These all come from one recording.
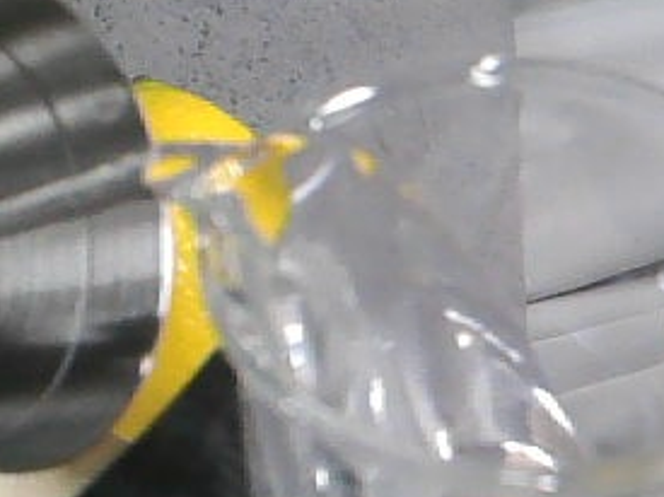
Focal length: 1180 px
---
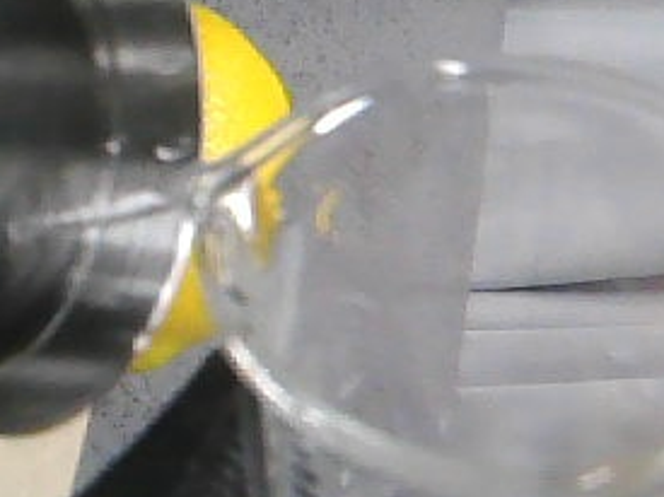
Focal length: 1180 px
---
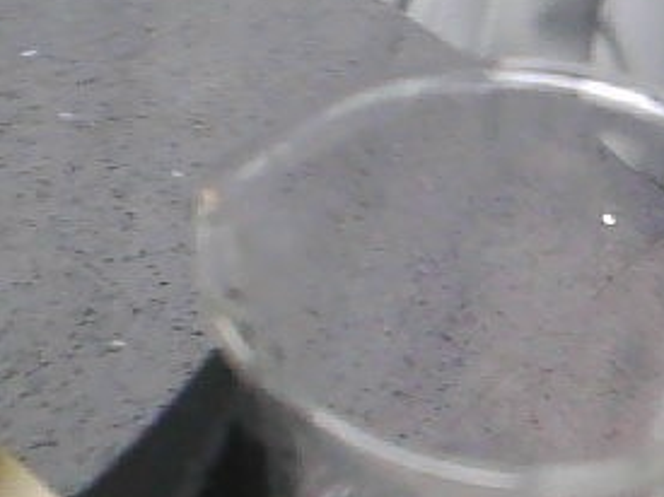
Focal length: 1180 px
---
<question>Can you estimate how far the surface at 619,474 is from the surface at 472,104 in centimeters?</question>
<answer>They're about 3.9 centimetres apart.</answer>
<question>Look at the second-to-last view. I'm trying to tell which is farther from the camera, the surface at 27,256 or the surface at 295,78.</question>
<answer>The farther one is the surface at 295,78.</answer>
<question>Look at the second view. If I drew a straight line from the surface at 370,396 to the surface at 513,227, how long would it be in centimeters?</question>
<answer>Straight line: 2.3 centimetres.</answer>
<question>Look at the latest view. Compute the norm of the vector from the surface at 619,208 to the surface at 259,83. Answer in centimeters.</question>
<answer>They're about 45.2 centimetres apart.</answer>
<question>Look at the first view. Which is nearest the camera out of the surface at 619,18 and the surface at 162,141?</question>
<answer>The surface at 162,141 is nearer.</answer>
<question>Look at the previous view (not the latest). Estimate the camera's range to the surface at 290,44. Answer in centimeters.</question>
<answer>Depth: 47.5 centimetres.</answer>
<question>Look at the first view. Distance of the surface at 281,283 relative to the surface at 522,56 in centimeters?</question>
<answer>About 65.6 centimetres apart.</answer>
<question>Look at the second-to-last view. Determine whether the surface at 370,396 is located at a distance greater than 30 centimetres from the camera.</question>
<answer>No.</answer>
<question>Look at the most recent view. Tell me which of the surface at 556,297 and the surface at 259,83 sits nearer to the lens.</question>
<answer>The surface at 556,297 is the nearer one.</answer>
